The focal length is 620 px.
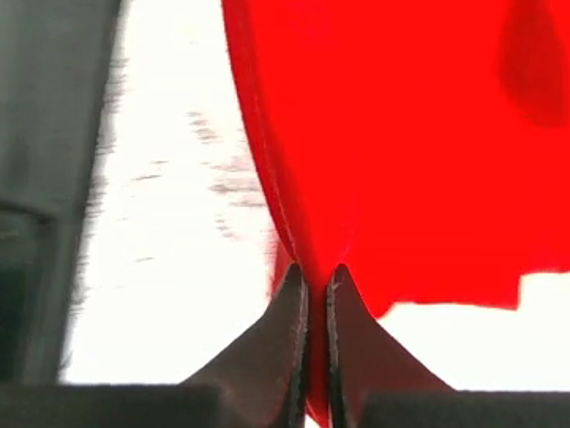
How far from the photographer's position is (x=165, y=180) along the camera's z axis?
0.814 ft

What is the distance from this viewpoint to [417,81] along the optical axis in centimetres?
22.4

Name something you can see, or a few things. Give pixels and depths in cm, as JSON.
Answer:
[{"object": "red cloth", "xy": [452, 49], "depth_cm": 22.4}]

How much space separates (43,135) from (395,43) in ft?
0.454

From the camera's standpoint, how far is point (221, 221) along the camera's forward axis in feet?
0.825

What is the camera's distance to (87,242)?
0.252m

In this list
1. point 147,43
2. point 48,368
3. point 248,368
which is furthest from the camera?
point 48,368

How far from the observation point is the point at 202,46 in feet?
0.785

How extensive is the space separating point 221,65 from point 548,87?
125 mm

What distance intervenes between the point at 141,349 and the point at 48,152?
0.087 meters

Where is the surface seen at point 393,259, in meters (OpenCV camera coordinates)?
(0.041, 0.017, 0.233)

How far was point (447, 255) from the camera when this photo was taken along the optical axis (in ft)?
0.781

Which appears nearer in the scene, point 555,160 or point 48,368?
point 555,160

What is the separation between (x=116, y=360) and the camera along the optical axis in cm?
26.1

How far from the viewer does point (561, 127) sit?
232 millimetres

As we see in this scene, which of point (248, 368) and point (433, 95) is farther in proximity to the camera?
point (433, 95)

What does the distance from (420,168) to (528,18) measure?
0.070 meters

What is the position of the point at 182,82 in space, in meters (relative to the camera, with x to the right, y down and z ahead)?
(-0.039, -0.051, 0.241)
